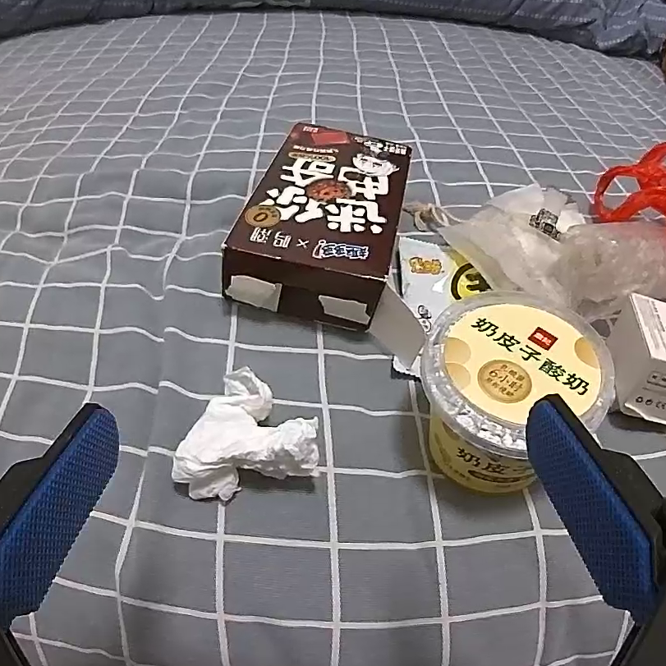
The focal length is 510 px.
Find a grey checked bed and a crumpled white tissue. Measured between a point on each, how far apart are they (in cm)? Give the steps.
Grey checked bed: pixel (38, 241), depth ≈ 34.3 cm
Crumpled white tissue: pixel (243, 442), depth ≈ 20.1 cm
Gap across the image ≈ 20.7 cm
Depth gap = 34.3 − 20.1 = 14.2 cm
Total distance = √(gap across the image² + depth gap²) = √(20.7² + 14.2²) = 25.1 cm
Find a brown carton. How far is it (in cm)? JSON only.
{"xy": [325, 224], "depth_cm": 28.8}
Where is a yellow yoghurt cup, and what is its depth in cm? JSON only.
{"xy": [514, 380], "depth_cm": 19.4}
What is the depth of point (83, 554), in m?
0.186
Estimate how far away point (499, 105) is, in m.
0.565
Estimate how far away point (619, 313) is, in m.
0.280
